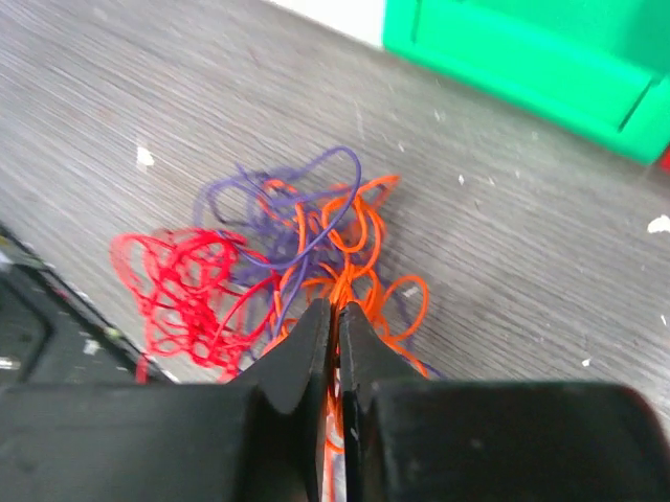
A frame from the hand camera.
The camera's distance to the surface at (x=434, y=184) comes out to 21.5 cm.
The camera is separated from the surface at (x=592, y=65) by 15.6 cm.
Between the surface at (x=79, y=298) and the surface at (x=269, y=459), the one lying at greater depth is the surface at (x=79, y=298).
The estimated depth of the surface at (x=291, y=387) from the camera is 7.8 cm.
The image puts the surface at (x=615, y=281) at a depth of 18.2 cm.
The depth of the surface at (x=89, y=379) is 28.3 cm.
